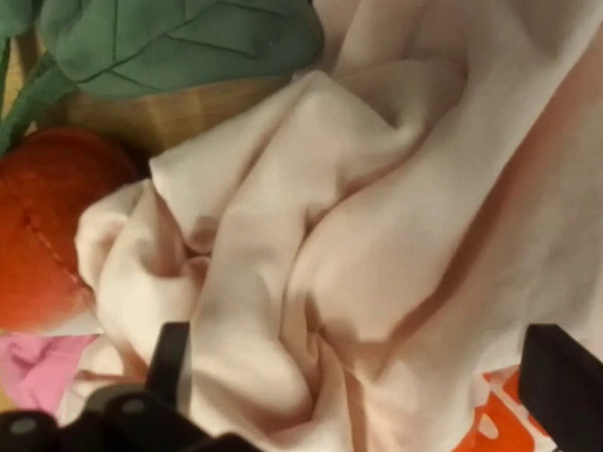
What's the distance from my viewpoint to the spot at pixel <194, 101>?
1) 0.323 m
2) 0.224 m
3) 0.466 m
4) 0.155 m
2
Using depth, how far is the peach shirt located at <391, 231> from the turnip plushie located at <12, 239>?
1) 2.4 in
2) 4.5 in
2
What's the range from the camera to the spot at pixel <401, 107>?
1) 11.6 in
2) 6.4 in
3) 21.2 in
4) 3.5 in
2
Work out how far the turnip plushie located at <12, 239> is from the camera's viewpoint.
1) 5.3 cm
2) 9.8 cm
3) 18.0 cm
3
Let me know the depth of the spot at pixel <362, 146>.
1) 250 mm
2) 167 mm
2
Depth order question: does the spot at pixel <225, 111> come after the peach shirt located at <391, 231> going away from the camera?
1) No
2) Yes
2
